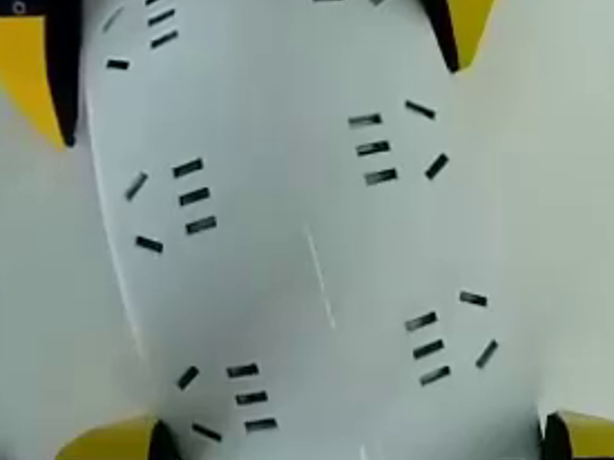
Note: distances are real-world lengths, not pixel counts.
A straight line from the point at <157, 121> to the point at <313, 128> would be 37 millimetres long.
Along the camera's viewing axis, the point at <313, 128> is 102 millimetres out.
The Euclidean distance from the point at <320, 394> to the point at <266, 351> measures 15 millimetres.
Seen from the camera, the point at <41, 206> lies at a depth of 127 millimetres.
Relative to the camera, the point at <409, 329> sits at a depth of 99 millimetres.
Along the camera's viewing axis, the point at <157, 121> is 104 millimetres out.
